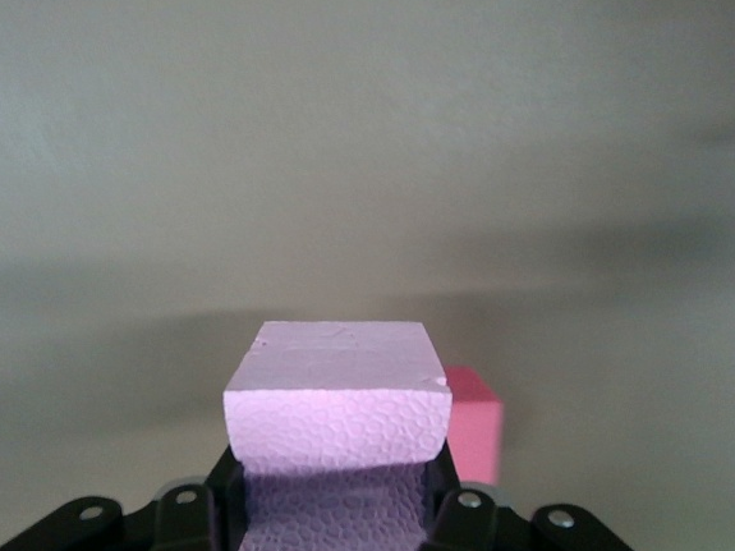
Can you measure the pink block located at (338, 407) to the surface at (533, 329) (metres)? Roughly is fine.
~0.25 metres
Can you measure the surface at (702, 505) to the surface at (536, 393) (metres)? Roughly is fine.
~0.19 metres
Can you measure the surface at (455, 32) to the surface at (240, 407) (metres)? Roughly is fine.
~0.27 metres
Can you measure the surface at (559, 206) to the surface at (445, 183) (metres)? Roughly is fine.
~0.08 metres
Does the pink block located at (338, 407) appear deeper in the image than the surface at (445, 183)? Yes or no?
no
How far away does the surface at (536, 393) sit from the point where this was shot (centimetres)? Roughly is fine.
~36 centimetres
